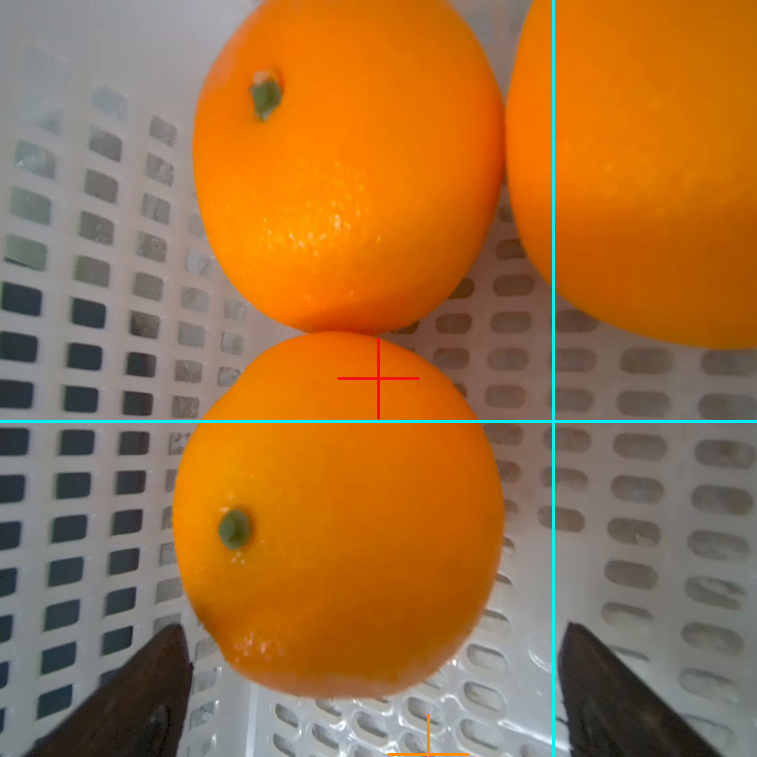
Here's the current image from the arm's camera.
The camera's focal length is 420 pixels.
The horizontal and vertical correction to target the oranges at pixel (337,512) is 1 cm to the left and 4 cm up.
